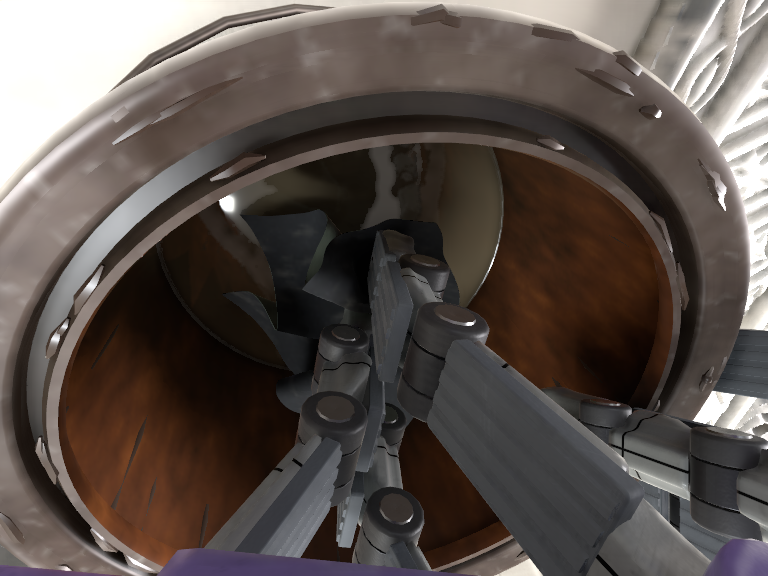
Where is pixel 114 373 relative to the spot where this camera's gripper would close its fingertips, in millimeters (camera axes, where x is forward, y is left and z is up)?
(4, 92, -12)

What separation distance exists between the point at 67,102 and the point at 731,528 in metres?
0.29

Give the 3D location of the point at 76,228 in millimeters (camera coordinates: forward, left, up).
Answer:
(67, 50, 10)

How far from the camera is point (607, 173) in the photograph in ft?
0.28

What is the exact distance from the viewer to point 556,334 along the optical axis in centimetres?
19.4

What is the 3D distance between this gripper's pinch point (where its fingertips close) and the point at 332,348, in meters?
0.03

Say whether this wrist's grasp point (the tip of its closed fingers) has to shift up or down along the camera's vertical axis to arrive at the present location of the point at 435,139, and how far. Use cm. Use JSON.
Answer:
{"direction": "up", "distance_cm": 4.5}

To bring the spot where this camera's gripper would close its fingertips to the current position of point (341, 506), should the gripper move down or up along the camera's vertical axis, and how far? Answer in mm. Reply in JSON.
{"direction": "down", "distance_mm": 41}

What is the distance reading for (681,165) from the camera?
85 mm

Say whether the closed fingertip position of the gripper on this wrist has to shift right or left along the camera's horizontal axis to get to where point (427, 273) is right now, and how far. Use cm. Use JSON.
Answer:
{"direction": "right", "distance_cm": 1.8}

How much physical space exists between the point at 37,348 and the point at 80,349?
0.05 m

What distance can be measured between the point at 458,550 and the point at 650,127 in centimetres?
16.0

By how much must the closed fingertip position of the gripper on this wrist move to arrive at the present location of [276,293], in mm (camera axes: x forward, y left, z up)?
(12, 35, 17)

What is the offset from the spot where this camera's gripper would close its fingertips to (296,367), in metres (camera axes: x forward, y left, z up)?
(0.031, 0.032, -0.015)

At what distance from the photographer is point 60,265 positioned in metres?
0.07

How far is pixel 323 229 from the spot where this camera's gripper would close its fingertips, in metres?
0.05

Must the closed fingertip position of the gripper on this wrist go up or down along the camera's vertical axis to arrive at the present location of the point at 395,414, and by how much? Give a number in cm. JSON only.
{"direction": "down", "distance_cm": 2.3}

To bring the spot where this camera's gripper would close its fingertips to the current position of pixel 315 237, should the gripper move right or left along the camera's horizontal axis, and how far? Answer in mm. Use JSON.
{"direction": "left", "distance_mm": 21}

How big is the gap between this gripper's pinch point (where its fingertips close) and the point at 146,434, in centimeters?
9.3

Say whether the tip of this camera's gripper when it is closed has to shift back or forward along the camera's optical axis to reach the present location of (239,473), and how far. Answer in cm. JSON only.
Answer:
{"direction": "forward", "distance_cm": 4.0}
